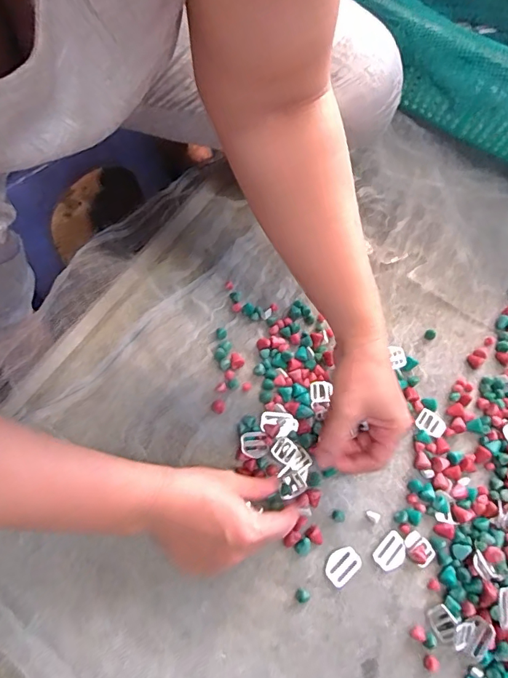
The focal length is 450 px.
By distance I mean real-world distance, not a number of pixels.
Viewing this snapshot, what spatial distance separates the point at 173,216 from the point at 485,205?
391 mm

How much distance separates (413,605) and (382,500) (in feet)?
0.294

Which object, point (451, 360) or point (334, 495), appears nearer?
point (334, 495)

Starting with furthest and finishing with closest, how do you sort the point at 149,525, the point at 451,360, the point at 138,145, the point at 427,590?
the point at 138,145 → the point at 451,360 → the point at 427,590 → the point at 149,525

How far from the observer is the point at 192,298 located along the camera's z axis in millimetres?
483

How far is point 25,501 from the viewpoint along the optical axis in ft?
0.938

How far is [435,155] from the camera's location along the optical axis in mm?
588

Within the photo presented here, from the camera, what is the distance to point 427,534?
0.418 meters

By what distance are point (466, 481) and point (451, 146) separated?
0.430m

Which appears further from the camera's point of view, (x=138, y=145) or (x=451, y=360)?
(x=138, y=145)

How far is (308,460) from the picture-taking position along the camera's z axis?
1.428 feet

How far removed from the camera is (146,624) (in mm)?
371

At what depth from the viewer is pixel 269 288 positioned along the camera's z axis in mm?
505

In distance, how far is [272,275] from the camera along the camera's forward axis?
0.508m

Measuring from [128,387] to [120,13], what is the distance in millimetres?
320

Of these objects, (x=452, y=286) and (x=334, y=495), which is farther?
(x=452, y=286)

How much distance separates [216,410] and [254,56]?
306 millimetres

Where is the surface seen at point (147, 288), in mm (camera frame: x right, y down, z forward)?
(-113, -54, 476)

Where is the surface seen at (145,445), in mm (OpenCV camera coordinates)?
(-104, 102, 428)

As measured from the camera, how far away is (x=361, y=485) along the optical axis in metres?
0.434

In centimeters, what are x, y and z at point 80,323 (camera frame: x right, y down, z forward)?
(-19.1, -1.7, 49.1)

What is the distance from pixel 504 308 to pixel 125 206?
55.5 cm

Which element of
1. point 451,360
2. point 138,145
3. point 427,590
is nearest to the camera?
point 427,590
